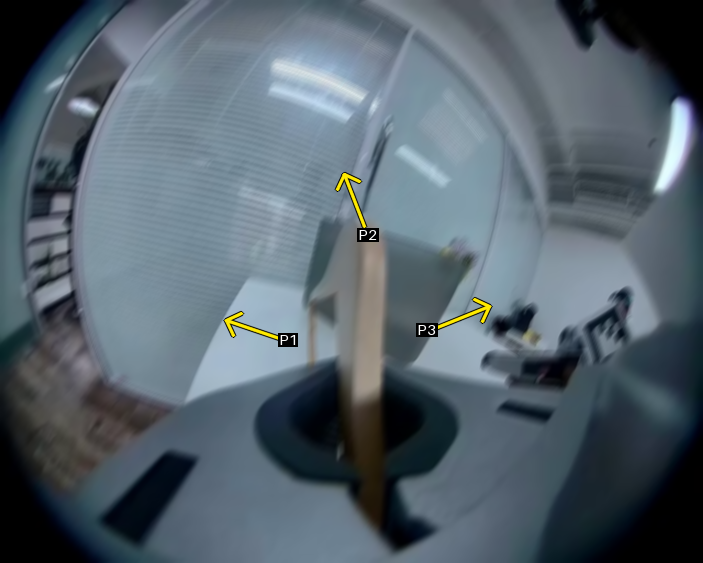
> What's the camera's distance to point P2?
Around 52.3 cm.
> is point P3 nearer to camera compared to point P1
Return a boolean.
False
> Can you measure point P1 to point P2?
Roughly 55.6 cm.
